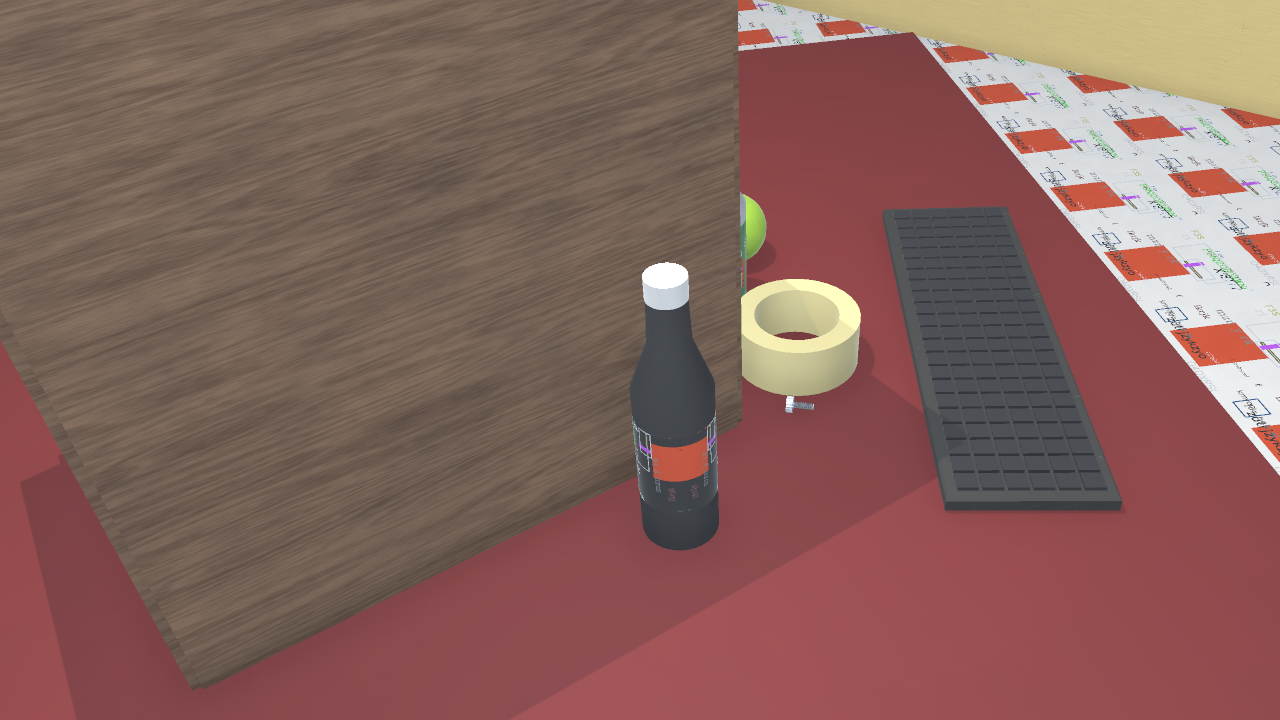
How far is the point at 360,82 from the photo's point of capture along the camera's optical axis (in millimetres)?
589

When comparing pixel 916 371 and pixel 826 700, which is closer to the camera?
pixel 826 700

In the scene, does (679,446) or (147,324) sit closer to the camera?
(147,324)

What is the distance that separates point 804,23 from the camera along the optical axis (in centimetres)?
363.9

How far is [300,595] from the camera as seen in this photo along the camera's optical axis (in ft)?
2.47

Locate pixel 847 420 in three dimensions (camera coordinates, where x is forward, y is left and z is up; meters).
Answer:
(0.920, -0.177, -0.052)

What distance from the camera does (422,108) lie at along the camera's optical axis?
61.6 centimetres

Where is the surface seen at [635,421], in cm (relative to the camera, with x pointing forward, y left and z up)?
(76.0, 0.3, -4.3)

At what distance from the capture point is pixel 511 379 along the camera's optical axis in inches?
29.80

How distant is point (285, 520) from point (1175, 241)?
231.7cm

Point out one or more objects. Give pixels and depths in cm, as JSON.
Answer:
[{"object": "bolt", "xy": [794, 404], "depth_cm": 92.7}, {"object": "bottle", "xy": [674, 419], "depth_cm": 73.6}]

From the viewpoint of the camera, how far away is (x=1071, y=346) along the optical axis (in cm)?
97.7

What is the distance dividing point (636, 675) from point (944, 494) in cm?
27.9

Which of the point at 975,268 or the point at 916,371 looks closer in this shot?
the point at 916,371

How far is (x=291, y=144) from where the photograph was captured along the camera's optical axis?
23.04 inches

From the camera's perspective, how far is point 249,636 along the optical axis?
0.74 m

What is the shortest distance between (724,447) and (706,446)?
0.14 meters

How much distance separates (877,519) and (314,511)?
416 millimetres
